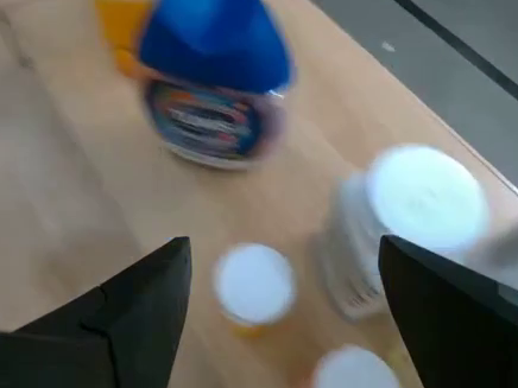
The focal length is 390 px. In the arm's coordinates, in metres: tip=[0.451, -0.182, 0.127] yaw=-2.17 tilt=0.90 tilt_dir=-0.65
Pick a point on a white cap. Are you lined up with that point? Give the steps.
White cap: pixel (253, 279)
Going straight down, the gripper lands at: (282, 277)
Gap right in the picture ~ -0.010 m
Gap up in the picture ~ -0.002 m
Picture right, in the arm's axes = (cos(yaw), sin(yaw)) = (cos(-2.17), sin(-2.17)) = (-0.564, -0.826)
Picture up, in the arm's axes = (-sin(yaw), cos(yaw)) = (0.826, -0.564)
Move = gap right * picture right + gap up * picture up = -0.010 * (-0.564, -0.826) + (-0.002) * (0.826, -0.564) = (0.004, 0.009) m
New position = tip + move = (0.451, -0.182) + (0.004, 0.009) = (0.455, -0.173) m
Distance to move = sqrt(0.004**2 + 0.009**2) = 0.010 m
Lined up (within 0.02 m)? 0.010 < 0.02, so yes
